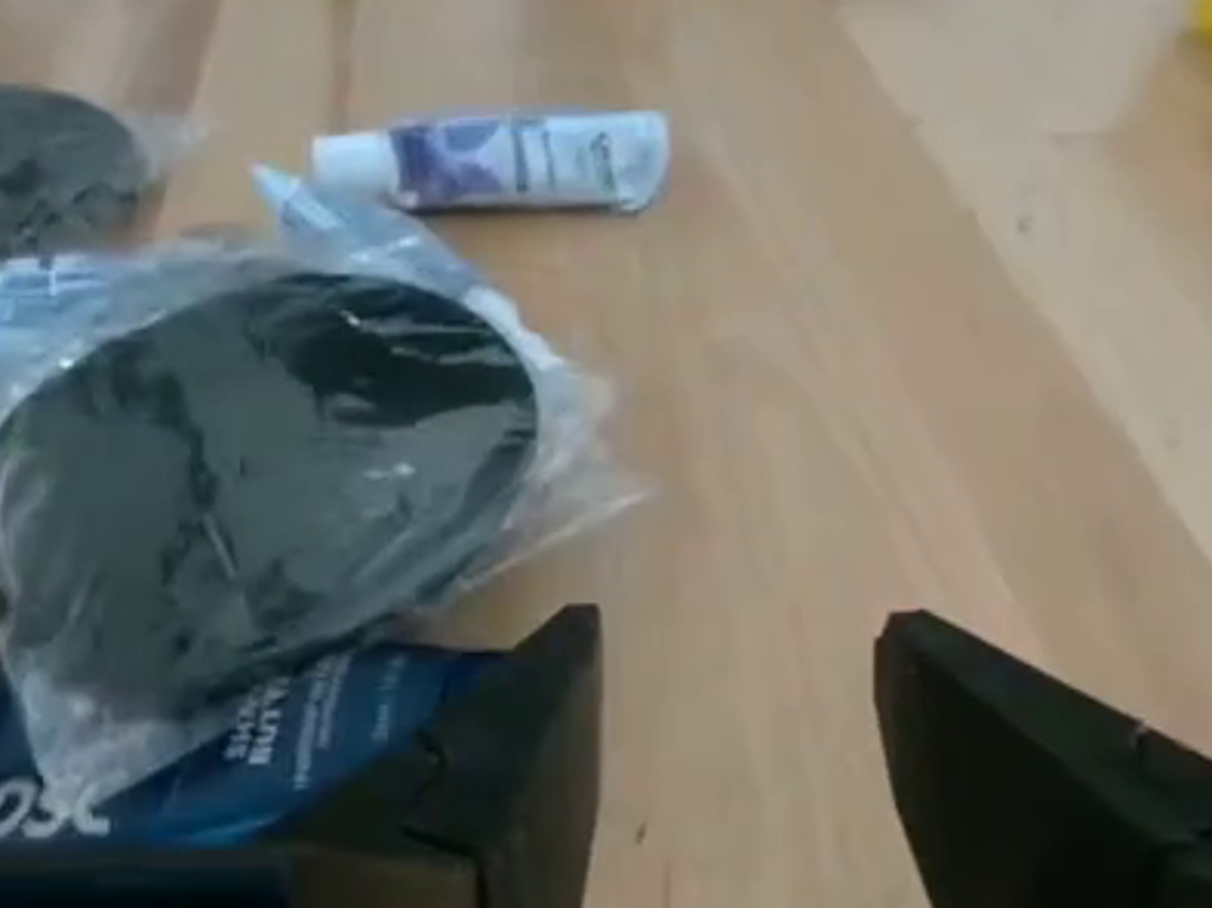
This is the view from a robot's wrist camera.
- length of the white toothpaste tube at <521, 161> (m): 0.096
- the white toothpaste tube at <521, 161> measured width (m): 0.025
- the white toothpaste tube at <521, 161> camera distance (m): 0.274
